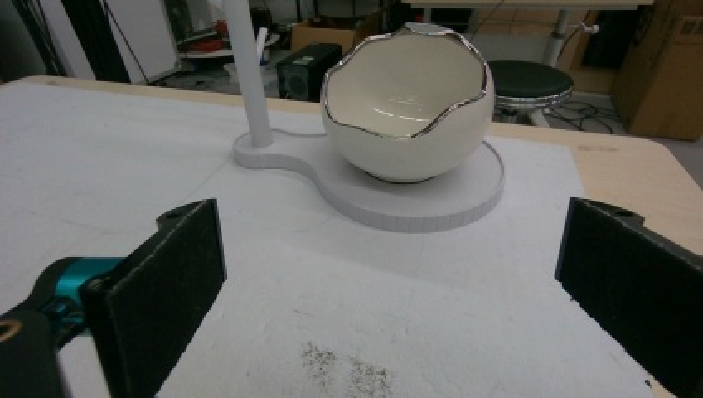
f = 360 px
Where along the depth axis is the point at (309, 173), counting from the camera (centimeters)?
About 32.5 cm.
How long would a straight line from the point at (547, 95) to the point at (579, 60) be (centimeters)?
About 137.5 cm.
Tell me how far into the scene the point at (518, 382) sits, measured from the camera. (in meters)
About 0.178 m.
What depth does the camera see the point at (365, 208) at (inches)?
About 10.7 in.
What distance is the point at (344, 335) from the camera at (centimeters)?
About 20.1 cm.
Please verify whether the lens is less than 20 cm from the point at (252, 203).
No.
